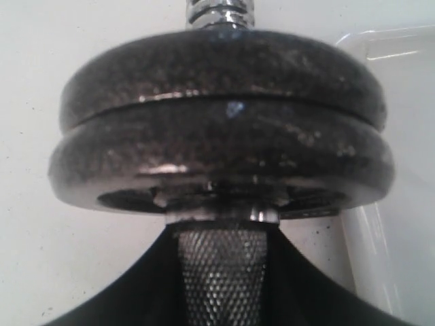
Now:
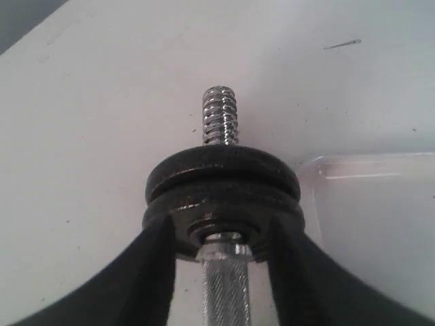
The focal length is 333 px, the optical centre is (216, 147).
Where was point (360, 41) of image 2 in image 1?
out of view
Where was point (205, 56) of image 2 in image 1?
out of view
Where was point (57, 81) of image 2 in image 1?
out of view
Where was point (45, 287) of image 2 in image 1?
out of view
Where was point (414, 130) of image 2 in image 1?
out of view
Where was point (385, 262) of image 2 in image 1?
out of view
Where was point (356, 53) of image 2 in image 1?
out of view
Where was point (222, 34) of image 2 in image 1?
out of view
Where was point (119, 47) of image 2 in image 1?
out of view
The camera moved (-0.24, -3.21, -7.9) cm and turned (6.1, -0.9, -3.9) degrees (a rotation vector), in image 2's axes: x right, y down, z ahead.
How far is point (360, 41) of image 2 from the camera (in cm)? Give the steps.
Match in image 1: out of view, so can't triangulate
Depth ≈ 31.8 cm
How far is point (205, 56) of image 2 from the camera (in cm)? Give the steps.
Match in image 1: out of view, so can't triangulate
Depth ≈ 32.9 cm
